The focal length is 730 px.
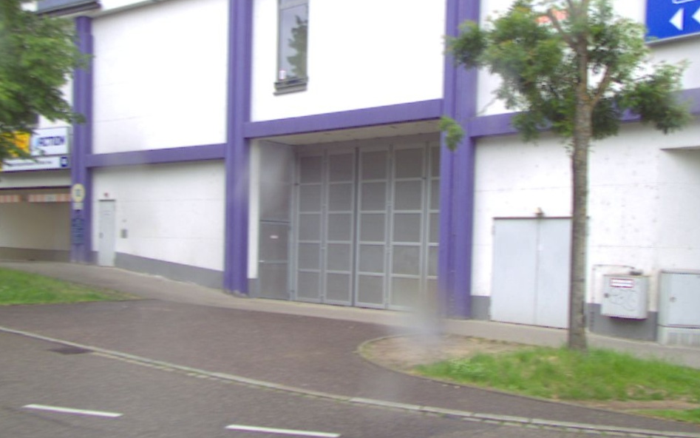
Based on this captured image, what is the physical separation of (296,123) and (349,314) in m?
5.87

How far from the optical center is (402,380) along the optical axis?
8854 mm

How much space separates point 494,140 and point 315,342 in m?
6.79

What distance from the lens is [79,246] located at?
2427 cm

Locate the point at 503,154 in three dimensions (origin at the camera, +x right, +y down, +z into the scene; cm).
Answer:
(324, -130, 1581)

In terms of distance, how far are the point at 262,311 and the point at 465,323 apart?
418cm

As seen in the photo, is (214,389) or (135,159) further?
(135,159)

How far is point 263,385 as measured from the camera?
27.2 ft

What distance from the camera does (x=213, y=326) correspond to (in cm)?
1252

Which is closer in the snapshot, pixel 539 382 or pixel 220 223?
pixel 539 382

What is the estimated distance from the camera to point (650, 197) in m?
13.6

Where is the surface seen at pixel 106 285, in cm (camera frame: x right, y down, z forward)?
(-646, 170, 1916)

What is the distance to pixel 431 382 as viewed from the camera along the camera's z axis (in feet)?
29.4

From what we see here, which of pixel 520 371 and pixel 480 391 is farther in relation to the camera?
pixel 520 371

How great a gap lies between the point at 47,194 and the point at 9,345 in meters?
17.2

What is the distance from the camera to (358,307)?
17443mm

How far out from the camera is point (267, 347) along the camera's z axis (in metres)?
10.7

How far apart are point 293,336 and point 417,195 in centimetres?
851

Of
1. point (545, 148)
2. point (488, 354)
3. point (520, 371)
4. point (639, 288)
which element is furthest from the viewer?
point (545, 148)

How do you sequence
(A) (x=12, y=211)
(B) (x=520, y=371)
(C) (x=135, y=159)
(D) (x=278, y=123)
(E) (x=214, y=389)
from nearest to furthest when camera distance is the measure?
(E) (x=214, y=389)
(B) (x=520, y=371)
(D) (x=278, y=123)
(C) (x=135, y=159)
(A) (x=12, y=211)

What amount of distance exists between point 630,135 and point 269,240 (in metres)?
10.7

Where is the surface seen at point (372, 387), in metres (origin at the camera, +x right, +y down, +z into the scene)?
(0.25, 1.89, 8.46)

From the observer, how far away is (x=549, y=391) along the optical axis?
8.81m
